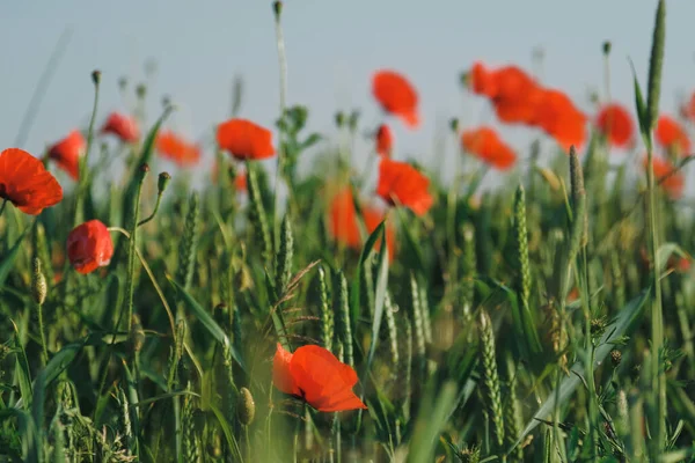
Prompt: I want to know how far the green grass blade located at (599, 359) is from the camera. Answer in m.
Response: 0.929

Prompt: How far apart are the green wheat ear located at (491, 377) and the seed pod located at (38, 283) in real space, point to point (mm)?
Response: 312

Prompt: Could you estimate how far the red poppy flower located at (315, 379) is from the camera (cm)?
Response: 87.5

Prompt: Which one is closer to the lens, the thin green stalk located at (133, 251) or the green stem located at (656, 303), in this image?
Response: green stem

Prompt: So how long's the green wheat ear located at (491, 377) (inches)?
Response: 3.7

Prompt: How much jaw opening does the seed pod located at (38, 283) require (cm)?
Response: 1.0

